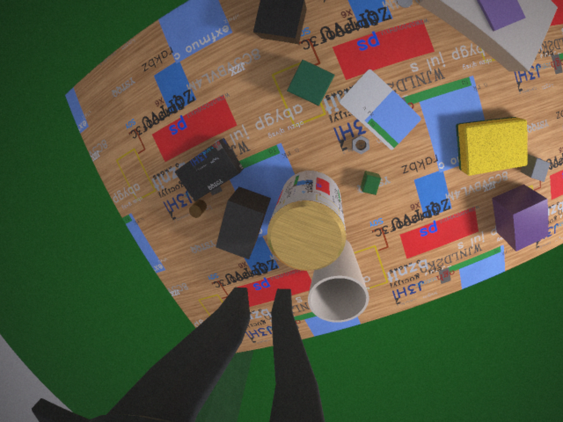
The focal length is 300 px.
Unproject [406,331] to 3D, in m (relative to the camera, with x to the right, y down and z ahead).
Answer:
(0.691, 0.679, 1.511)

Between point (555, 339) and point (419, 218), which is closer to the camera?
point (419, 218)

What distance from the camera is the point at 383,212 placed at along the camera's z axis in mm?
372

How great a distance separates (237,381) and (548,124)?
164.3 centimetres

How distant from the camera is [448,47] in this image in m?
0.281

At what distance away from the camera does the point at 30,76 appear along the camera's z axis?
1.205m

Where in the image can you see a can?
[308,222]

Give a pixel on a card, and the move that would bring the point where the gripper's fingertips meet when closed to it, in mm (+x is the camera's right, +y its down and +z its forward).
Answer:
[380, 109], offset (121, -161, 187)

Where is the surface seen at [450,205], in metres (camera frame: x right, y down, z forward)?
(0.221, -0.008, 0.356)

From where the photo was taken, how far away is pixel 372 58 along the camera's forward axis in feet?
0.991

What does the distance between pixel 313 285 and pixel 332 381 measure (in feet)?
5.922

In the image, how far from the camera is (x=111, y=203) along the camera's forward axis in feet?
4.686

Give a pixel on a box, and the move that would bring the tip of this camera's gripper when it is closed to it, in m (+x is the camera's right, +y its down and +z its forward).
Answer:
[209, 170], offset (-0.077, -0.092, 0.220)

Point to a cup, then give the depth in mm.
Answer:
(339,291), 362 mm

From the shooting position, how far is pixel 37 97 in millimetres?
1248

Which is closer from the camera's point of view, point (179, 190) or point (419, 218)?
point (419, 218)

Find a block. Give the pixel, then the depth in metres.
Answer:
(242, 221), 0.347 metres

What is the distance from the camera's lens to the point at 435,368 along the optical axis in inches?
64.02

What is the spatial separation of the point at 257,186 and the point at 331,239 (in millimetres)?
143

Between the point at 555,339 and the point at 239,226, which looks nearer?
the point at 239,226

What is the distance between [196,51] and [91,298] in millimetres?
2035

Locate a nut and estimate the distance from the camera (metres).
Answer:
(364, 148), 0.338 metres

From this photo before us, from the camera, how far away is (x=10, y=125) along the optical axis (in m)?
1.338
